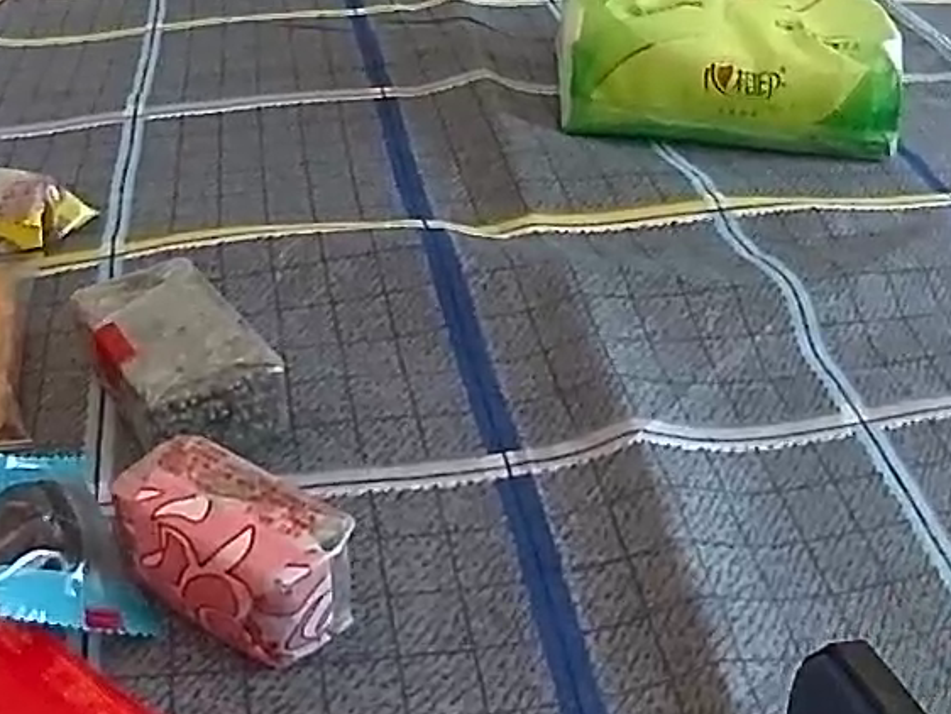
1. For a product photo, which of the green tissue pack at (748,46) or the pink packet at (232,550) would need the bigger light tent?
The green tissue pack
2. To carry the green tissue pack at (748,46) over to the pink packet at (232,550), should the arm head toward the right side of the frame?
No
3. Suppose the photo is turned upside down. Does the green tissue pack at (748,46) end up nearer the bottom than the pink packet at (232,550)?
Yes
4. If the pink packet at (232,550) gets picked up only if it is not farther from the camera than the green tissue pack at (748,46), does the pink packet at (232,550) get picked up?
Yes
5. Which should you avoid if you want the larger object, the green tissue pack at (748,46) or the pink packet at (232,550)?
The pink packet
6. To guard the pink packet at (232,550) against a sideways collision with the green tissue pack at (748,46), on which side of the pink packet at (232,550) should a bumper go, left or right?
Right
